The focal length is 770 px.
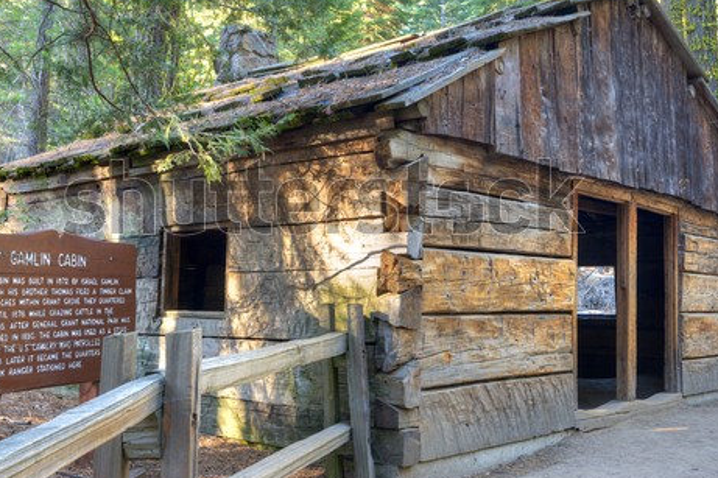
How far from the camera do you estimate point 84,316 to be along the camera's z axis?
552 cm

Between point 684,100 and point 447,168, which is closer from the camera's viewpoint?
point 447,168

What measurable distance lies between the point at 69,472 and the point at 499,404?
3.56m

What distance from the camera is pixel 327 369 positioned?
5904 millimetres

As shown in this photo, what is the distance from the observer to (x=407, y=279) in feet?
19.2

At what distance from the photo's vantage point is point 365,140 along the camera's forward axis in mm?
6154

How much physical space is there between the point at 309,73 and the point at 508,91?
2407mm

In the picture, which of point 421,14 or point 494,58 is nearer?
point 494,58

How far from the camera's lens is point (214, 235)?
913cm

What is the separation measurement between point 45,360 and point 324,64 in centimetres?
507

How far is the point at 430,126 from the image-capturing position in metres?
5.93

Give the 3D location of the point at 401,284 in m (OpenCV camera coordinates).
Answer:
(0.31, 0.34, 5.84)

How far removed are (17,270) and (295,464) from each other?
2.18m

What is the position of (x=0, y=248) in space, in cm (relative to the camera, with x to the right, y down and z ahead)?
(-226, 6, 480)

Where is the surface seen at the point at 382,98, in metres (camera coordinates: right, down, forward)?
(0.17, -1.03, 5.67)

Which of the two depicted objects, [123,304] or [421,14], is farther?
[421,14]

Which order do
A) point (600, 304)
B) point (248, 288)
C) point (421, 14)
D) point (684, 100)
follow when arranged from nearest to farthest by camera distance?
point (248, 288) < point (684, 100) < point (600, 304) < point (421, 14)

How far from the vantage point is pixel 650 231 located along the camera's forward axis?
12.3m

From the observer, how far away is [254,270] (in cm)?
690

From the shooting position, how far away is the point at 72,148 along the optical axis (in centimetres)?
922

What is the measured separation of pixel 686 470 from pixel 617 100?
3.90 m

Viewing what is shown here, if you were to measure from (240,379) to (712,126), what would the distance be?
858cm

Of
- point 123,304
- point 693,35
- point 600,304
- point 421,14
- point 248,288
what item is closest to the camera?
point 123,304
